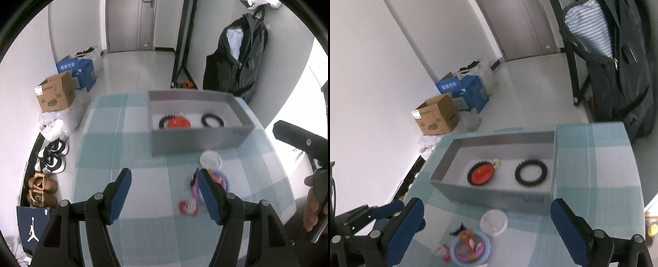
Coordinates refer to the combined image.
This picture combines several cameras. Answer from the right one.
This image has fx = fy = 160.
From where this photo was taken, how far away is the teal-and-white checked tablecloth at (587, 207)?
16.5 centimetres
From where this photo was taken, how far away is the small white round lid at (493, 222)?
20.0 centimetres
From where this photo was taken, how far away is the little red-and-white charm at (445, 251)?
17.4 centimetres
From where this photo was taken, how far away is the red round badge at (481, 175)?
26.0 centimetres
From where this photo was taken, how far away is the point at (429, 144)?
107.0 centimetres
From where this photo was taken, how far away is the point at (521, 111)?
117.3 centimetres
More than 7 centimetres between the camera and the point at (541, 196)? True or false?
true
